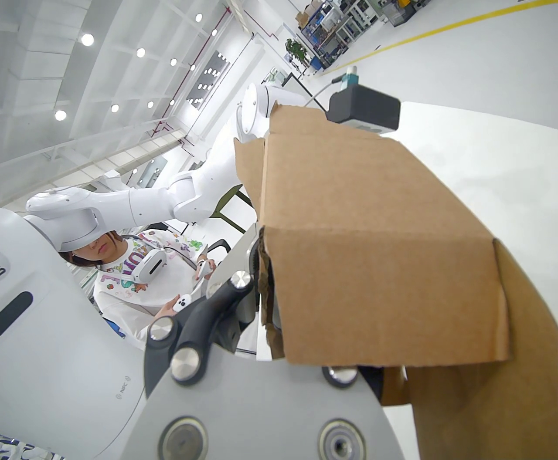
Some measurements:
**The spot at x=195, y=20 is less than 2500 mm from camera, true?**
no

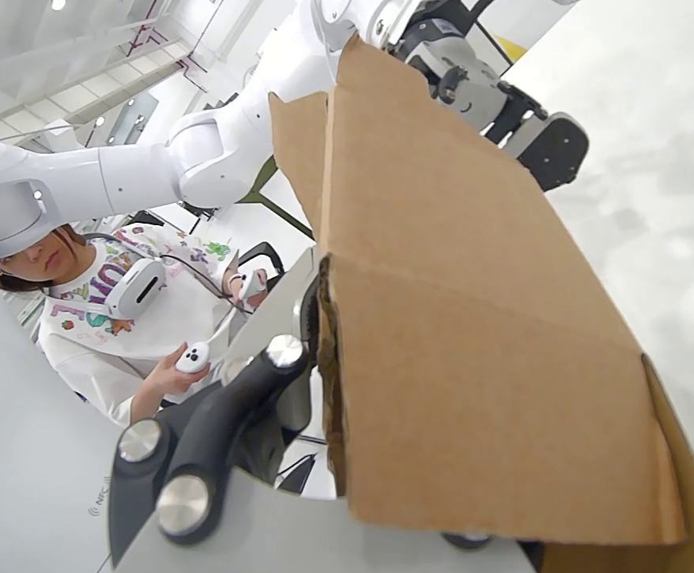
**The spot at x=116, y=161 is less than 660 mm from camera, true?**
yes

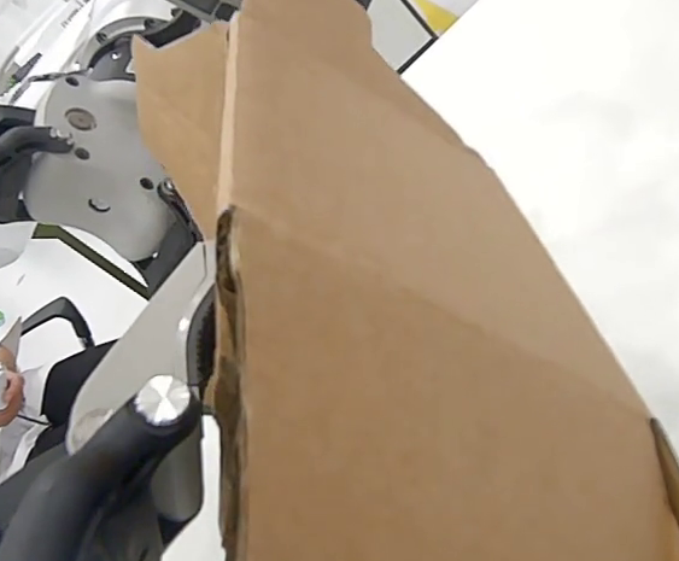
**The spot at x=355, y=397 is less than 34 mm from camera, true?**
no

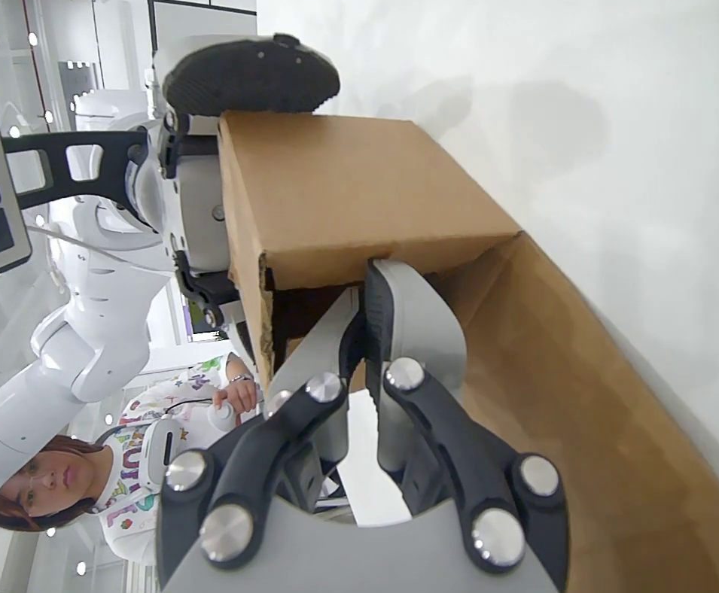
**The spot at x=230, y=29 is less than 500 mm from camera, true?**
no

